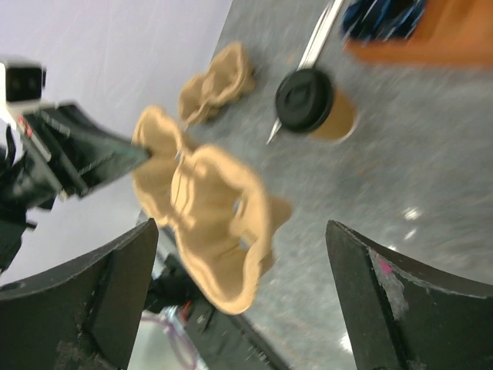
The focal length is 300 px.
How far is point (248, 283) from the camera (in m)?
0.186
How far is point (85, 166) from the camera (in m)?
0.320
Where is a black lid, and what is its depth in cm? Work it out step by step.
Pixel: (305, 92)
Edges: (304, 68), (304, 132)
Size in the image = 132 - 68 = 64 px
Real size: about 7.8 cm
Depth = focal length * real size / size in the image = 300 * 7.8 / 64 = 36.6 cm
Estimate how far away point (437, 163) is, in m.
0.343
